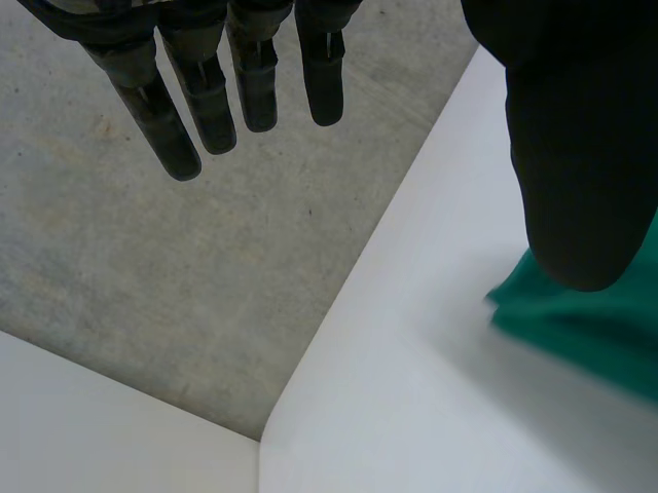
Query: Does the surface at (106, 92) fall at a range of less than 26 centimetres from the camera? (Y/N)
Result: N
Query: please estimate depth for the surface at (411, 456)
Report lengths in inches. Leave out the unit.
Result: 10.3
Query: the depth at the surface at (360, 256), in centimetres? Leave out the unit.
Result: 62.2
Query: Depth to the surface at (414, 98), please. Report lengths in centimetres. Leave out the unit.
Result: 61.3
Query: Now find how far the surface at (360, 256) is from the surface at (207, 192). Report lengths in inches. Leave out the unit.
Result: 9.7
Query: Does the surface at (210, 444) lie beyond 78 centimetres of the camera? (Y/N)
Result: N
